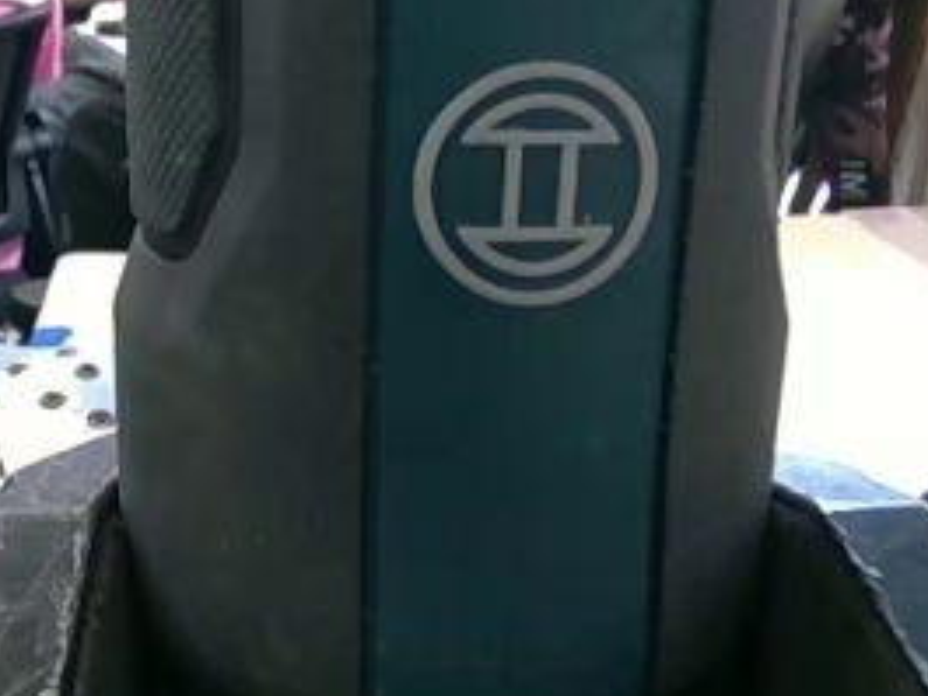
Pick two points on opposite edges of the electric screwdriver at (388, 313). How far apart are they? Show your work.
True span ~ 3.5 cm
Edge pixels: (120, 313), (782, 313)
Apparent span = 782 - 120 = 662 px
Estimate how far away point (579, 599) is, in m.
0.07
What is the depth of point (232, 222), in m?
0.07
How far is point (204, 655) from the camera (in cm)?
7.6
